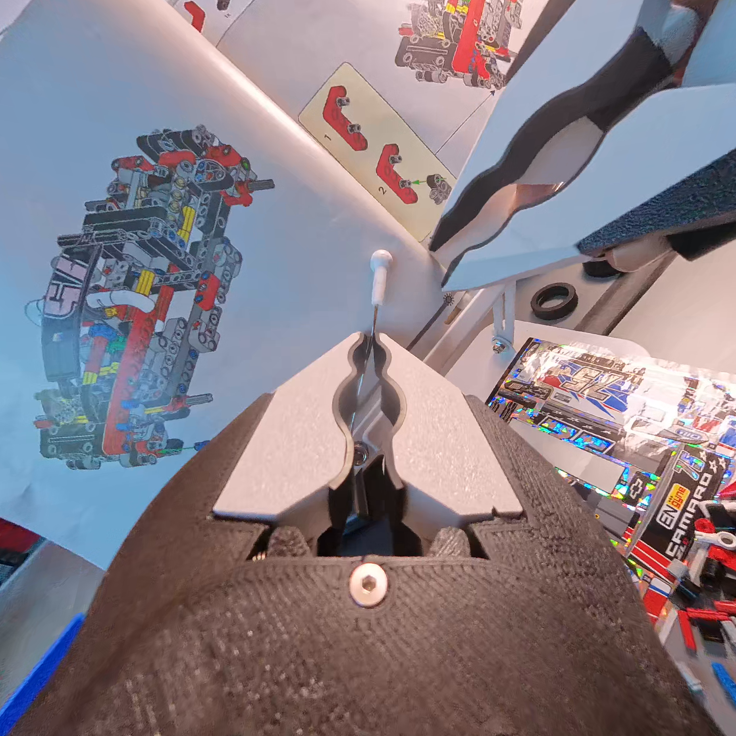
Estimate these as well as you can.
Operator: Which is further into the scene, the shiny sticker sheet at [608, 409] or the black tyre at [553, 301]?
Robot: I'd go with the black tyre.
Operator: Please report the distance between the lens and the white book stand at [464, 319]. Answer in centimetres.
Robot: Somewhere near 16.0 centimetres.
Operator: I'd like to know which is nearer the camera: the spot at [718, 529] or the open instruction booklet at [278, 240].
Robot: The open instruction booklet at [278, 240] is nearer.
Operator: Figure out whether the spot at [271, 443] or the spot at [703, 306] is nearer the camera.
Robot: It looks like the spot at [271, 443] is nearer.
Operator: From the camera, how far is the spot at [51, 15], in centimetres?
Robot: That's 11.3 centimetres.
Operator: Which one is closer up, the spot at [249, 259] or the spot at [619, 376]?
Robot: It looks like the spot at [249, 259] is nearer.
